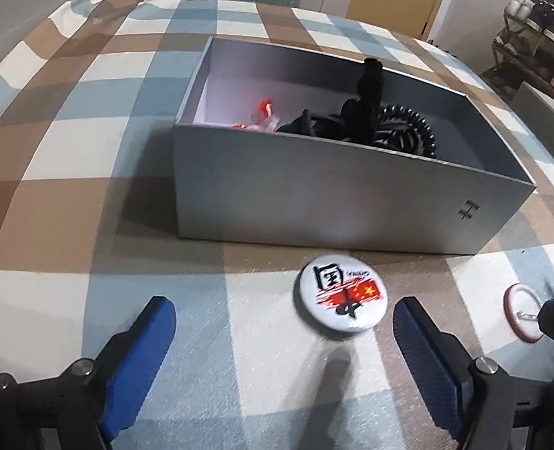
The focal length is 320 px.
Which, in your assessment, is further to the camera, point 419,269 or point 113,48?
point 113,48

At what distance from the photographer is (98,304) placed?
120 millimetres

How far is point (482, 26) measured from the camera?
5.013ft

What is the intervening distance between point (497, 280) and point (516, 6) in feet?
5.722

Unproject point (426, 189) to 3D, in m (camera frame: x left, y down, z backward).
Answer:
(-0.066, -0.015, -0.131)

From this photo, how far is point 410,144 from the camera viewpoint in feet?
0.578

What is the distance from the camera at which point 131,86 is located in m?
0.228

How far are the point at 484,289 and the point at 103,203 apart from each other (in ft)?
0.737

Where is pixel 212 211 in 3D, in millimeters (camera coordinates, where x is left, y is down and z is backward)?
(27, -6, -133)

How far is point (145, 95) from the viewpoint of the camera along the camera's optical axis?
222 mm

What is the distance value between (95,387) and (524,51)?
1.890 metres

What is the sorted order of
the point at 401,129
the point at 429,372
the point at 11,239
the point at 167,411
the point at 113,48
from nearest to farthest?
the point at 429,372 < the point at 167,411 < the point at 11,239 < the point at 401,129 < the point at 113,48

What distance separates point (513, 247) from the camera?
0.637 feet

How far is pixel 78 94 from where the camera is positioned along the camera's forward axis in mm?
211

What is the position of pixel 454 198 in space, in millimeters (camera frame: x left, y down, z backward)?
(-84, -12, -137)

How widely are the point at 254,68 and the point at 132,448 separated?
199mm

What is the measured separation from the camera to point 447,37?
1885mm

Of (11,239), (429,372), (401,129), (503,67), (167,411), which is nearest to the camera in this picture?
(429,372)

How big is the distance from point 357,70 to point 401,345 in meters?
0.158

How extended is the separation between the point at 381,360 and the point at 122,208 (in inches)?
5.74

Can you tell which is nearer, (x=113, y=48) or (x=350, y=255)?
(x=350, y=255)

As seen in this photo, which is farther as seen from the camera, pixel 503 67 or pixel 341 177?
pixel 503 67

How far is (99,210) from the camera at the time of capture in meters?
0.150
